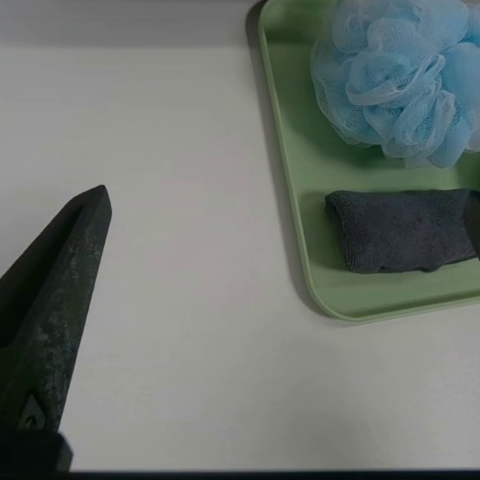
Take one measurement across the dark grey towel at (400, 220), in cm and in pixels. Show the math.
True span ≈ 5.4 cm
Opposite edges: (400, 192), (401, 271)
Apparent span = √((401 - 400)² + (271 - 192)²) = 79 px
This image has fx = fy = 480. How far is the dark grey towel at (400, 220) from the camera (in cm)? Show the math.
Distance from the camera = focal length × true span / apparent span = 480 × 5.4 / 79 = 32.8 cm
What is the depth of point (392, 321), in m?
0.347
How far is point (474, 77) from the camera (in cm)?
29.2
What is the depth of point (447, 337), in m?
0.355
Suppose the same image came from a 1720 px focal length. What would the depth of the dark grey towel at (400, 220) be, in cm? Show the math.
Distance from the camera = focal length × true span / apparent span = 1720 × 5.4 / 79 = 117.6 cm
